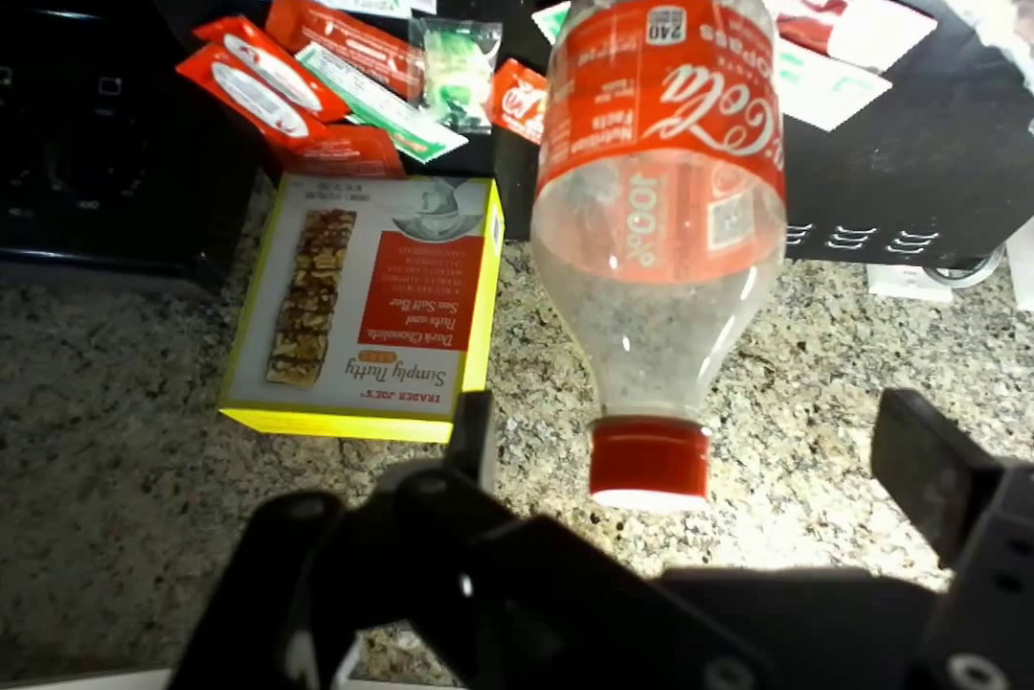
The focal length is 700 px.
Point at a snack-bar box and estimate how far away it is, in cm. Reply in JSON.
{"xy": [362, 343], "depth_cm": 39.5}
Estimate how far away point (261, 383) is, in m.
0.389
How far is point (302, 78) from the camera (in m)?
0.361
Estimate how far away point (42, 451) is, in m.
0.496
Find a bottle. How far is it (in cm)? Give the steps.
Location: (660, 202)
Endpoints: (533, 255), (782, 255)
Span in the image = 782 - 533 = 249 px
Actual span ≈ 6.6 cm
Depth = focal length · actual span / span in the image = 700 · 6.6 / 249 = 18.6 cm
